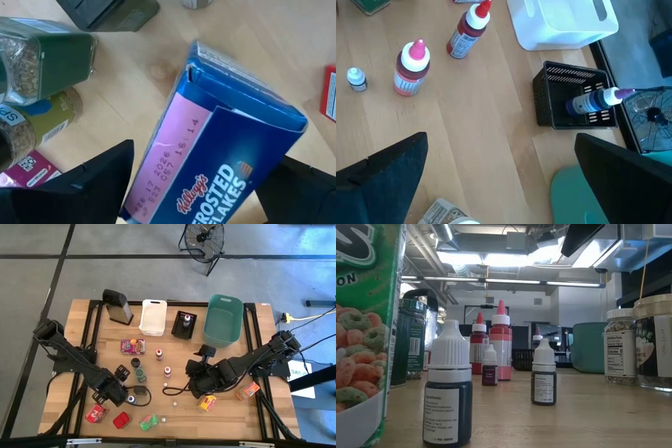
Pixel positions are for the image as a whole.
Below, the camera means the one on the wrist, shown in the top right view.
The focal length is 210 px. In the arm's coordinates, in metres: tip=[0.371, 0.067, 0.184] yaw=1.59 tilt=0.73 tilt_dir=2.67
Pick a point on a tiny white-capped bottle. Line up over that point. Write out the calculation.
Tiny white-capped bottle: at (356, 78)
Spot straight below the gripper: (434, 156)
Error right in the picture: about -0.099 m
Error up in the picture: about 0.082 m
Picture right, in the arm's axes = (cos(yaw), sin(yaw)) = (cos(1.59), sin(1.59)) = (-0.019, 1.000)
Picture up, in the arm's axes = (-sin(yaw), cos(yaw)) = (-1.000, -0.019)
Move = error right * picture right + error up * picture up = -0.099 * (-0.019, 1.000) + 0.082 * (-1.000, -0.019) = (-0.080, -0.101) m
New position = tip + move = (0.371, 0.067) + (-0.080, -0.101) = (0.291, -0.034) m
Length of the move = sqrt((-0.080)^2 + (-0.101)^2) = 0.129 m
Lined up before moving (within 0.02 m)? 0.129 >= 0.02, so no
